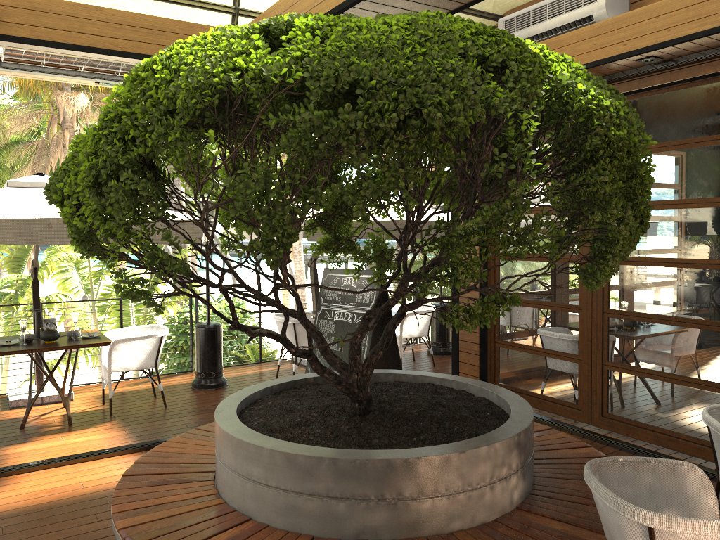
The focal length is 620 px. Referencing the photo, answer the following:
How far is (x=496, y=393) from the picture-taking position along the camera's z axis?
343 cm

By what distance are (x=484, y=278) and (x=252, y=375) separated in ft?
19.8

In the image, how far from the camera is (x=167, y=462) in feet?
10.9

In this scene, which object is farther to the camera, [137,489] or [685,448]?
[685,448]

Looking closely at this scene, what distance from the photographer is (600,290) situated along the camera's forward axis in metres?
5.35

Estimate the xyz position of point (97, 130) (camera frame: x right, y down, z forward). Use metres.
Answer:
(-0.93, -0.45, 2.20)

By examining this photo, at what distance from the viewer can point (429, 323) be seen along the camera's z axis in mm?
8016

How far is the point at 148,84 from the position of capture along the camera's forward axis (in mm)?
2137

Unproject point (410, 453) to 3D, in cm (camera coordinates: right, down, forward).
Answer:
(21, 79, 251)

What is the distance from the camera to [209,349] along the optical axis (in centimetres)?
698

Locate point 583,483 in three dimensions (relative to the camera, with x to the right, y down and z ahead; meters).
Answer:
(1.08, 1.09, 3.01)

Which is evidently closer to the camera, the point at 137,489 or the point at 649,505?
the point at 649,505

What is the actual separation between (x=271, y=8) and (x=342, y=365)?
2.57m

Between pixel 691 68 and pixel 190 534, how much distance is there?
4.42 m

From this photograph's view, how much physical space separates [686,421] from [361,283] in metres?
2.88

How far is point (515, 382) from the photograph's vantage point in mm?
6263

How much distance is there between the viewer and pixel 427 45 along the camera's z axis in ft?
6.58

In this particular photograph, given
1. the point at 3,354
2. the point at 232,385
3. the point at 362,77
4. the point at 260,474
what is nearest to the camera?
the point at 362,77

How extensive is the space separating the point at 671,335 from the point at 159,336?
15.1 ft

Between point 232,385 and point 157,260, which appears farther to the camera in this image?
point 232,385

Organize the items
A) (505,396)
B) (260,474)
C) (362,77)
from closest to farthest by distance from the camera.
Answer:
(362,77)
(260,474)
(505,396)

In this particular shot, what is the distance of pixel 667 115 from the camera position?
4.82m

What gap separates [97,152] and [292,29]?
80 centimetres
